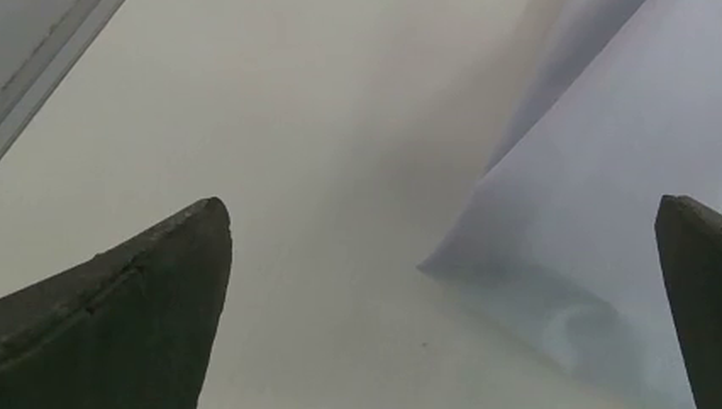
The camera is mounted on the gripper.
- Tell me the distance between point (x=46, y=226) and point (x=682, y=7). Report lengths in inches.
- approx. 9.1 in
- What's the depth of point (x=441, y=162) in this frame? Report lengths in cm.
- approx. 26.1 cm
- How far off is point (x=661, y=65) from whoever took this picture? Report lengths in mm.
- approx. 220 mm
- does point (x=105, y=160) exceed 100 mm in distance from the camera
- yes
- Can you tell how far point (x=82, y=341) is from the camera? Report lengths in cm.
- approx. 9.6 cm
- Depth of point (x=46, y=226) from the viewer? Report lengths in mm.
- approx. 271 mm
